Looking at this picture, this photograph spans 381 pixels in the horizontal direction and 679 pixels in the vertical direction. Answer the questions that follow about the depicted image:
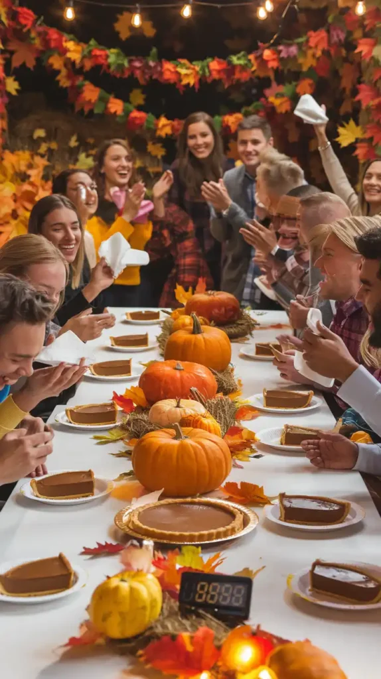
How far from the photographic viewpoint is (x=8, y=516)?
1.57m

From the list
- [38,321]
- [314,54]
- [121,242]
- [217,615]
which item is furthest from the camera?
[314,54]

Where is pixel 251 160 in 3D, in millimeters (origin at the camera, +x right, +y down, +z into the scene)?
(431, -1270, 5375)

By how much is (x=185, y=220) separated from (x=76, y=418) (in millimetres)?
3744

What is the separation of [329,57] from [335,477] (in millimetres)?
4576

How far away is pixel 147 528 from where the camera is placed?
1412 mm

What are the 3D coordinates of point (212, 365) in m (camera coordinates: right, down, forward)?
(0.08, 0.09, 2.67)

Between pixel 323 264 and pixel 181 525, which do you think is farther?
pixel 323 264

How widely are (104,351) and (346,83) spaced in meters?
3.30

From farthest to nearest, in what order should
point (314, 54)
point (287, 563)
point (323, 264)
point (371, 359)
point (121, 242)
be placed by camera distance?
1. point (314, 54)
2. point (121, 242)
3. point (323, 264)
4. point (371, 359)
5. point (287, 563)

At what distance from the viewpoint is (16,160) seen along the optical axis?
5.89 meters

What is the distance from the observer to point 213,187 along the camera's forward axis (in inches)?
187

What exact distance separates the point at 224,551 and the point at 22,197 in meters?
4.74

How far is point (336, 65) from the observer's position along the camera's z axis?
559 cm

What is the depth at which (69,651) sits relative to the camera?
108cm

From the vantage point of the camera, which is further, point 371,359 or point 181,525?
point 371,359

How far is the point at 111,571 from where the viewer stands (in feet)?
4.33

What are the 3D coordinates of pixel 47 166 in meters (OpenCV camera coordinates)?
(-1.18, -1.43, 6.26)

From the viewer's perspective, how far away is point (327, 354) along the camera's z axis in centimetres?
196

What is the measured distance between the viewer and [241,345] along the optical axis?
342cm

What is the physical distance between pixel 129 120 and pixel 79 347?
4.54 meters

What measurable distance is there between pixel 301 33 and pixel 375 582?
5459mm

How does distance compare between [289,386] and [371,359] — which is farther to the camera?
[289,386]
